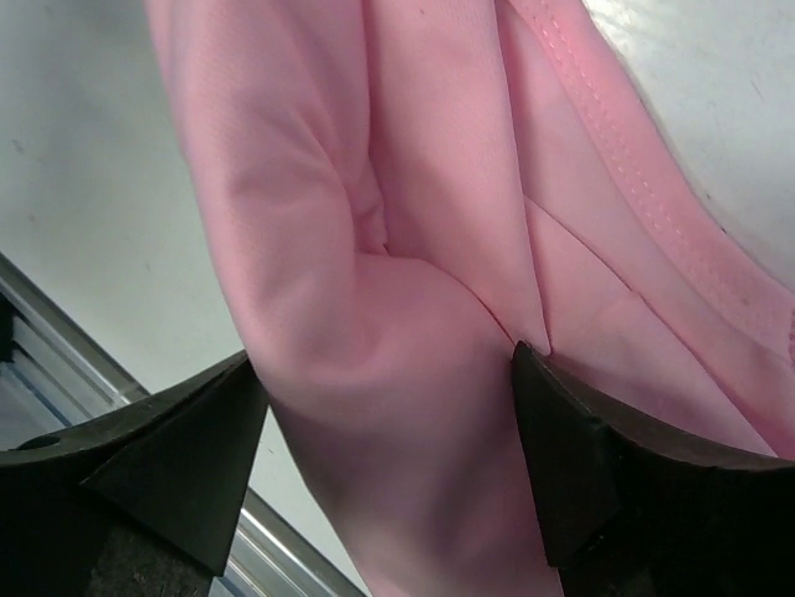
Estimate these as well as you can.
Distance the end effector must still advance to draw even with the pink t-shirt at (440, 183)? 0.031 m
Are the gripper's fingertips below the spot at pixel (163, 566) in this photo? No
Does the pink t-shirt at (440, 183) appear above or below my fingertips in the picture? Above
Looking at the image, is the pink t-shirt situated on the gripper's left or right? Right
